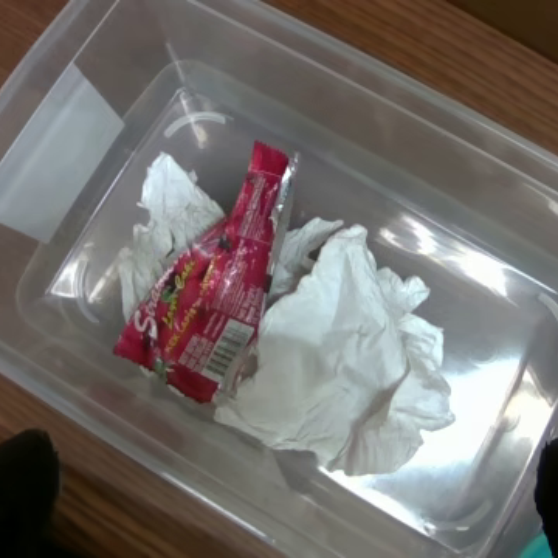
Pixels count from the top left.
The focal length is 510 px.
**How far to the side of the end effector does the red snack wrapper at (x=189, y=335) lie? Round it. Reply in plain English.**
To be in line with the red snack wrapper at (x=189, y=335), the fingertips should slide 0.06m to the left.

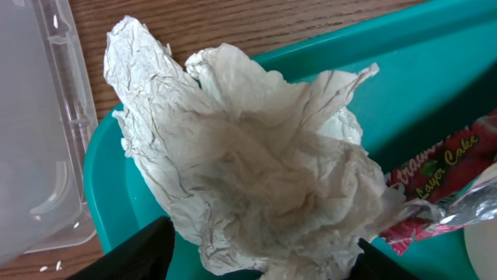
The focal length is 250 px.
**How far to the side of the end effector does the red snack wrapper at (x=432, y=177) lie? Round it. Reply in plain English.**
To be in line with the red snack wrapper at (x=432, y=177), the fingertips should slide 0.08m to the right.

